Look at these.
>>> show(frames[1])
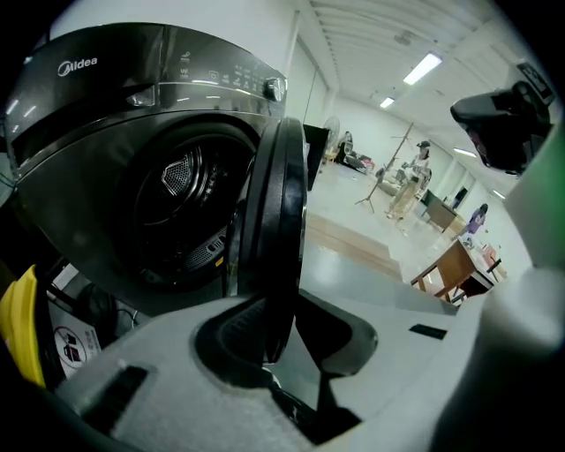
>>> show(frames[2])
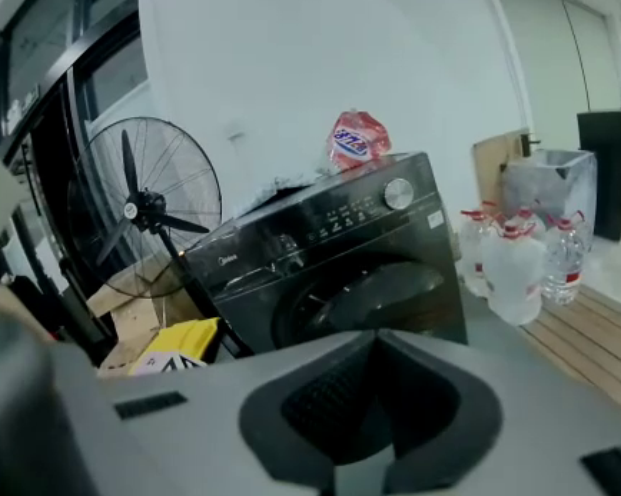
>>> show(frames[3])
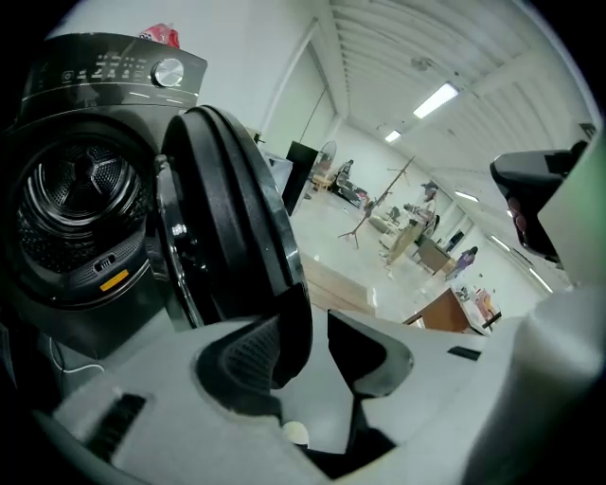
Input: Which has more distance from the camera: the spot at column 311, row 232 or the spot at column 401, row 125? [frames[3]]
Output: It would be the spot at column 401, row 125.
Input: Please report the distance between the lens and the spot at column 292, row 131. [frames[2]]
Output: Looks like 1.08 m.
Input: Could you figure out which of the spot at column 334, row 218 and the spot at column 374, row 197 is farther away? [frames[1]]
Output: The spot at column 374, row 197 lies farther out.
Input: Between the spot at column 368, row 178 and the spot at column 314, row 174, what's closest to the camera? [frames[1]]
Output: The spot at column 314, row 174 is closer to the camera.
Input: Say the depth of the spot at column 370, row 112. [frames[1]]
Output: The camera is 3.46 m from the spot at column 370, row 112.
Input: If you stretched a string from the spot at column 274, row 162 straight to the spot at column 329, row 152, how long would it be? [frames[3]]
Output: roughly 2.38 m
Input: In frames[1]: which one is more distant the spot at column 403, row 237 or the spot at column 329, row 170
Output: My answer is the spot at column 329, row 170.
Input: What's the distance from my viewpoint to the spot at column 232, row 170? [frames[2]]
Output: That's 1.15 m.
